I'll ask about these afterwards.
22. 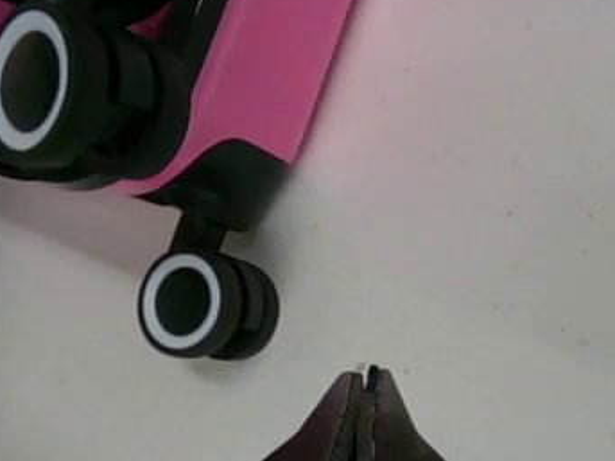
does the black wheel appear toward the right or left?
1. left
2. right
1.
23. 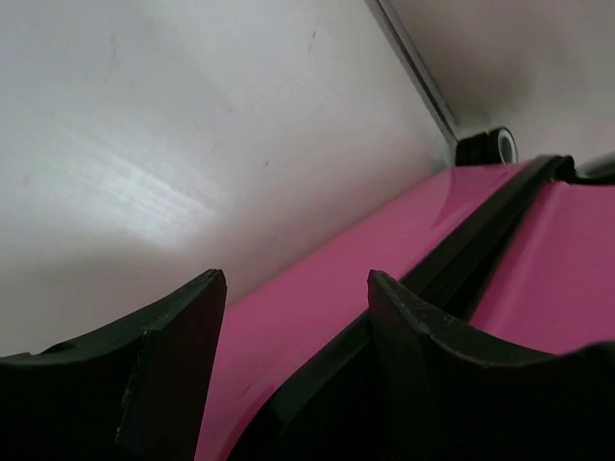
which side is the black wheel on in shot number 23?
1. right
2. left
1.
